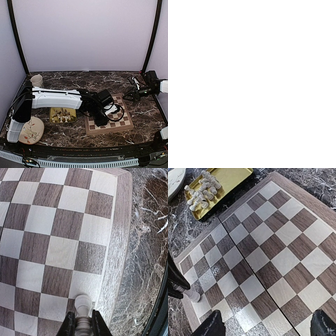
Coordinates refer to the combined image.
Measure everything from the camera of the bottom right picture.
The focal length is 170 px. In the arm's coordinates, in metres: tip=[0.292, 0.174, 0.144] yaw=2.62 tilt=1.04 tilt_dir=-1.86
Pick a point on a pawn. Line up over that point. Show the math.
Pawn: at (192, 296)
Spot straight below the gripper: (302, 321)
Offset right in the image ≈ -0.165 m
Offset up in the image ≈ 0.037 m
Image right, in the arm's axes = (cos(yaw), sin(yaw)) = (cos(2.62), sin(2.62)) = (-0.867, 0.498)
Image up, in the arm's axes = (-sin(yaw), cos(yaw)) = (-0.498, -0.867)
Move = offset right * image right + offset up * image up = -0.165 * (-0.867, 0.498) + 0.037 * (-0.498, -0.867) = (0.125, -0.114) m
Goal = tip + move = (0.292, 0.174) + (0.125, -0.114) = (0.417, 0.060) m
Distance to move = sqrt(0.125^2 + (-0.114)^2) = 0.169 m
Lined up to begin with (within 0.02 m)? 0.169 >= 0.02, so no
